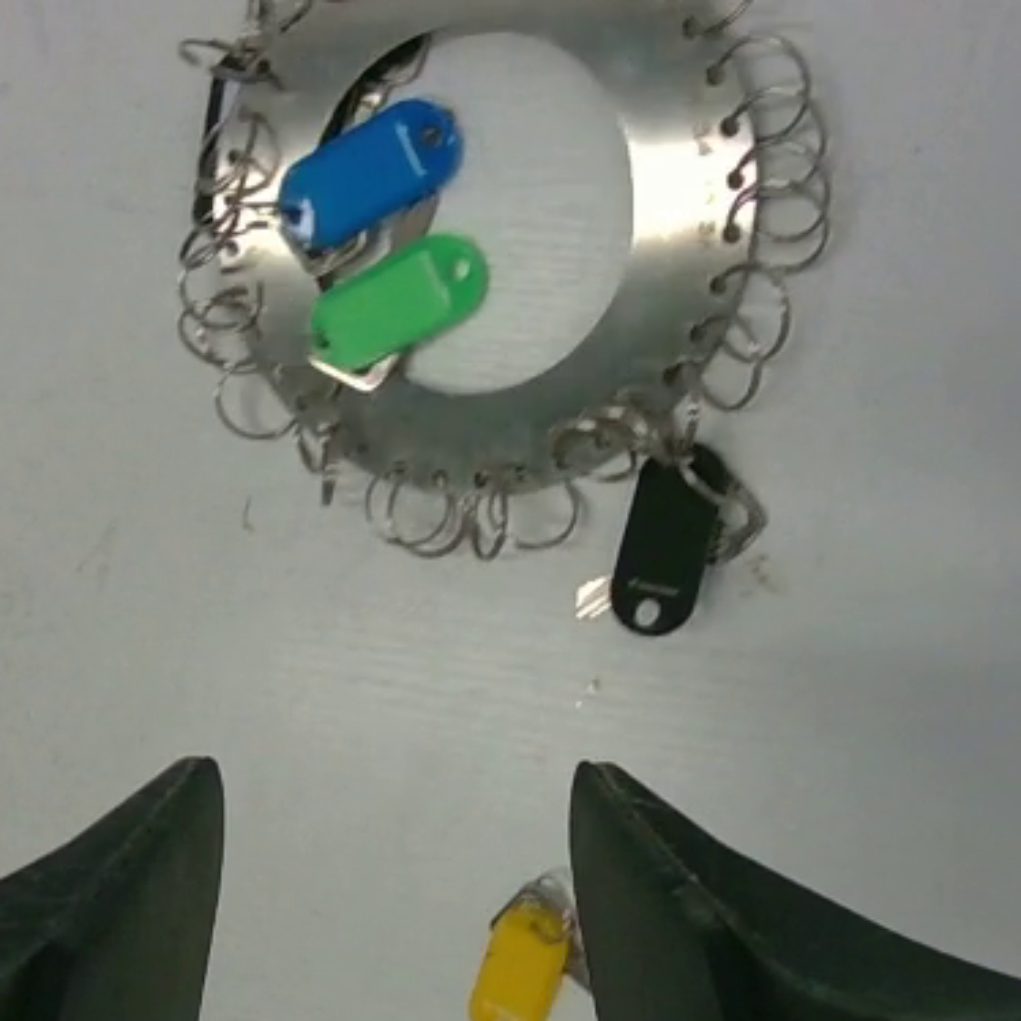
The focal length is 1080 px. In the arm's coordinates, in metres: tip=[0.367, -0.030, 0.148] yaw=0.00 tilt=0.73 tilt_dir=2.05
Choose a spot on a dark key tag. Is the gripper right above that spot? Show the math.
Dark key tag: pixel (672, 539)
Where the gripper would land: (604, 603)
Offset right in the image ≈ 0.016 m
Offset up in the image ≈ 0.017 m
Image right, in the arm's axes = (cos(yaw), sin(yaw)) = (cos(0.00), sin(0.00)) = (1.000, 0.000)
Image up, in the arm's axes = (-sin(yaw), cos(yaw)) = (0.000, 1.000)
Move = offset right × image right + offset up × image up = 0.016 × (1.000, 0.000) + 0.017 × (0.000, 1.000) = (0.016, 0.017) m
Target = tip + move = (0.367, -0.030) + (0.016, 0.017) = (0.383, -0.013) m
Distance to move = √(0.016² + 0.017²) = 0.023 m
Lined up (within 0.02 m)? 0.023 ≥ 0.02, so no
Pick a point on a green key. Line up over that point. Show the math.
Green key: pixel (424, 290)
Where the gripper would land: (604, 603)
Offset right in the image ≈ -0.051 m
Offset up in the image ≈ 0.076 m
Image right, in the arm's axes = (cos(yaw), sin(yaw)) = (cos(0.00), sin(0.00)) = (1.000, 0.000)
Image up, in the arm's axes = (-sin(yaw), cos(yaw)) = (0.000, 1.000)
Move = offset right × image right + offset up × image up = -0.051 × (1.000, 0.000) + 0.076 × (0.000, 1.000) = (-0.051, 0.076) m
Target = tip + move = (0.367, -0.030) + (-0.051, 0.076) = (0.316, 0.046) m
Distance to move = √((-0.051)² + 0.076²) = 0.092 m
Lined up already (within 0.02 m)? 0.092 ≥ 0.02, so no
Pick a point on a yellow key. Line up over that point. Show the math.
Yellow key: pixel (525, 959)
Where the gripper would land: (604, 603)
Offset right in the image ≈ -0.021 m
Offset up in the image ≈ -0.109 m
Image right, in the arm's axes = (cos(yaw), sin(yaw)) = (cos(0.00), sin(0.00)) = (1.000, 0.000)
Image up, in the arm's axes = (-sin(yaw), cos(yaw)) = (0.000, 1.000)
Move = offset right × image right + offset up × image up = -0.021 × (1.000, 0.000) + (-0.109) × (0.000, 1.000) = (-0.021, -0.109) m
Target = tip + move = (0.367, -0.030) + (-0.021, -0.109) = (0.346, -0.139) m
Distance to move = √((-0.021)² + (-0.109)²) = 0.111 m
Lined up already (within 0.02 m)? 0.111 ≥ 0.02, so no
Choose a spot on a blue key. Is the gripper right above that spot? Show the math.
Blue key: pixel (394, 162)
Where the gripper would land: (604, 603)
Offset right in the image ≈ -0.058 m
Offset up in the image ≈ 0.107 m
Image right, in the arm's axes = (cos(yaw), sin(yaw)) = (cos(0.00), sin(0.00)) = (1.000, 0.000)
Image up, in the arm's axes = (-sin(yaw), cos(yaw)) = (0.000, 1.000)
Move = offset right × image right + offset up × image up = -0.058 × (1.000, 0.000) + 0.107 × (0.000, 1.000) = (-0.058, 0.107) m
Target = tip + move = (0.367, -0.030) + (-0.058, 0.107) = (0.309, 0.077) m
Distance to move = √((-0.058)² + 0.107²) = 0.122 m
Lined up (within 0.02 m)? 0.122 ≥ 0.02, so no
